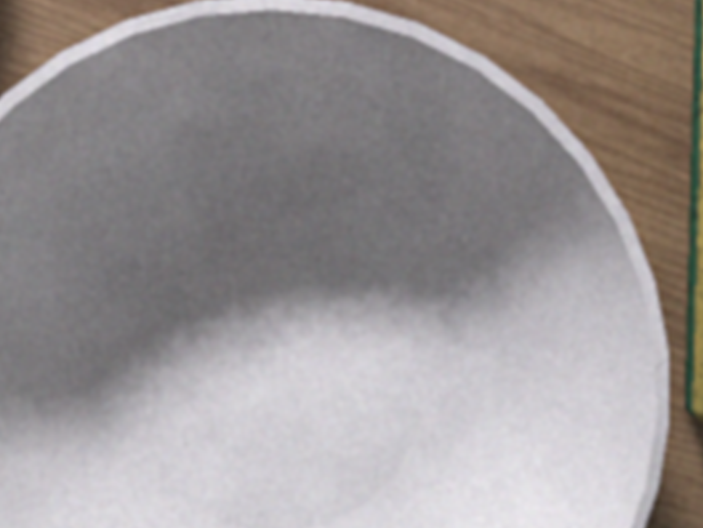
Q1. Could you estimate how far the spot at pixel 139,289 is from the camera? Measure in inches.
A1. 10.4in.

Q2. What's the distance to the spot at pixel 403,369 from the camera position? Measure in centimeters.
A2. 26.7cm.

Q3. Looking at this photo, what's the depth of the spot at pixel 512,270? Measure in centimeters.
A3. 25.5cm.

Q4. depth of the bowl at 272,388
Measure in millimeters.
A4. 266mm.

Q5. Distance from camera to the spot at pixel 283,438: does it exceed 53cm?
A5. No.

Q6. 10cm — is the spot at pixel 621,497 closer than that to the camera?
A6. No.

